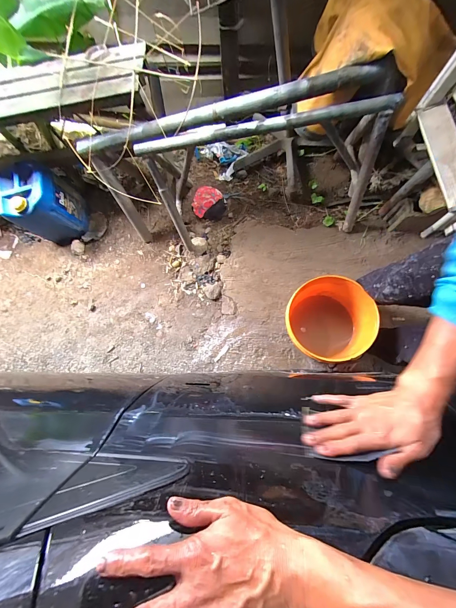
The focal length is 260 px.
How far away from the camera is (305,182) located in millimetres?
1354

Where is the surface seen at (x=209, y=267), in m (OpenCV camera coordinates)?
(-0.098, -0.198, 1.423)

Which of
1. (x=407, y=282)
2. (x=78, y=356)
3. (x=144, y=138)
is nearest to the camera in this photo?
(x=407, y=282)

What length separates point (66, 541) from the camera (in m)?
0.237

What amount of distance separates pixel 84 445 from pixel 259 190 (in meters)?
1.347

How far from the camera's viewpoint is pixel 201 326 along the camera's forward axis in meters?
1.345

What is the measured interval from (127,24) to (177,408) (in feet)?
5.120

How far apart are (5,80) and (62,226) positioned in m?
0.606

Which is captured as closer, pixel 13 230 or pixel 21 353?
pixel 21 353

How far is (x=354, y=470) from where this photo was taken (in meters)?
0.336

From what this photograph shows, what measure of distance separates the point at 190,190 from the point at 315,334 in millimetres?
1019

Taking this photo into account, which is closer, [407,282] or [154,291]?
[407,282]

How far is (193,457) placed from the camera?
13.30 inches

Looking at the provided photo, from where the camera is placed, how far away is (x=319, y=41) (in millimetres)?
1052

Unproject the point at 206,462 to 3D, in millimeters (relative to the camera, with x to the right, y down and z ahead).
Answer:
(-28, 198, 332)

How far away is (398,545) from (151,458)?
10.87 inches

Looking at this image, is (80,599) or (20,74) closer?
(80,599)

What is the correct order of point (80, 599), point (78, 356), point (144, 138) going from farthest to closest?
1. point (78, 356)
2. point (144, 138)
3. point (80, 599)

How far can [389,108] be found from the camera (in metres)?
0.832

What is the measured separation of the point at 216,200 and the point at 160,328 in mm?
736

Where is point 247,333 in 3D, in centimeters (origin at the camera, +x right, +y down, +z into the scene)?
(9.5, 14.4, 127.7)

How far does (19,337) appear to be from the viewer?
150.9 centimetres

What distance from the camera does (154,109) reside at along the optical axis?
3.538 feet
